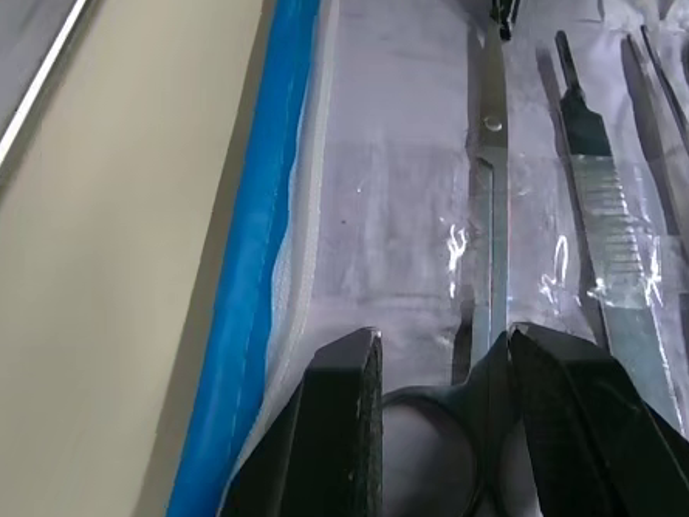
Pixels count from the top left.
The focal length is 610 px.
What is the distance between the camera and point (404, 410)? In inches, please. 4.1 in
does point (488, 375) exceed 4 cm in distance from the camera yes
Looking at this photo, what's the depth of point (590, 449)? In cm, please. 6.4 cm
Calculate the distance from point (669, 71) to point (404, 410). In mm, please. 98 mm
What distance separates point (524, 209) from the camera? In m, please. 0.120 m
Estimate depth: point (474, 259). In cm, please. 11.6 cm
